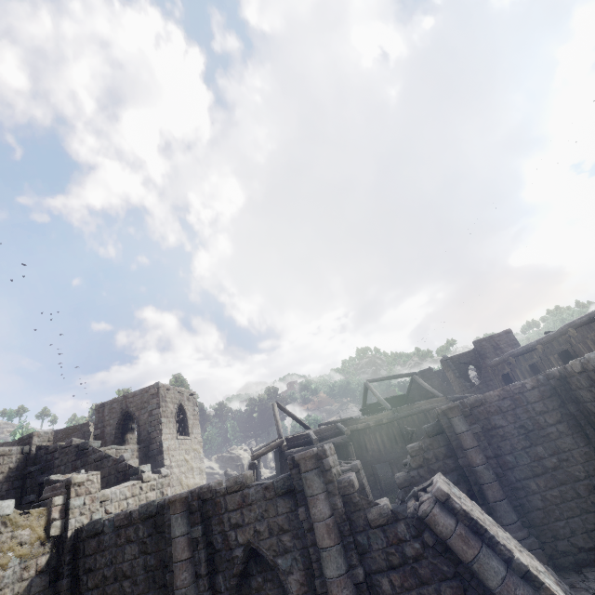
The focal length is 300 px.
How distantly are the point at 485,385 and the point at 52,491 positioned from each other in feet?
108

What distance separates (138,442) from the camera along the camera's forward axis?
75.8 feet

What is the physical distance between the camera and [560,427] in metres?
11.8

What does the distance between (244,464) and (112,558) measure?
3485cm

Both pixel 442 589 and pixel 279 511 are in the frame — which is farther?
pixel 279 511

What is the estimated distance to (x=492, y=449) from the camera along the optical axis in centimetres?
1222

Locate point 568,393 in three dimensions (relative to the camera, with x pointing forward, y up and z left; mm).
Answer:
(11914, -3853, -10853)

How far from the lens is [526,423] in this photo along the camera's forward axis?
40.0 feet

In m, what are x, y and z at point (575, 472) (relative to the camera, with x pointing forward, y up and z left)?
(11.21, -6.60, -10.46)

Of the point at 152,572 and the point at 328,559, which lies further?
the point at 152,572

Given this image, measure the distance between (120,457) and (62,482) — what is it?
6120 millimetres

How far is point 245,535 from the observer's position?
30.3 feet

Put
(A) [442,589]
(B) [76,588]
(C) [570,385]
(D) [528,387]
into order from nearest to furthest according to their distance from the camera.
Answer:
1. (A) [442,589]
2. (B) [76,588]
3. (C) [570,385]
4. (D) [528,387]

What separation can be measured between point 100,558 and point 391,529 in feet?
32.6

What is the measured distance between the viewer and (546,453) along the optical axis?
38.3ft

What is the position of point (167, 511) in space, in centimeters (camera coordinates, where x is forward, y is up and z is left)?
(995, -717, 434)

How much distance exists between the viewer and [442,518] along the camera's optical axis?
7676 millimetres

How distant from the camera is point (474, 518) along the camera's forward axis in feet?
25.0

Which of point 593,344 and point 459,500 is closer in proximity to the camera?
point 459,500

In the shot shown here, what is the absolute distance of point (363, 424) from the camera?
23281mm

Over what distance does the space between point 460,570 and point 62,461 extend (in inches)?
837

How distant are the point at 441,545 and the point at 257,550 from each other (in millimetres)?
5385

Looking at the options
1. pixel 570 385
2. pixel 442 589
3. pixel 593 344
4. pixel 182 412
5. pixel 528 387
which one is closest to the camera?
pixel 442 589
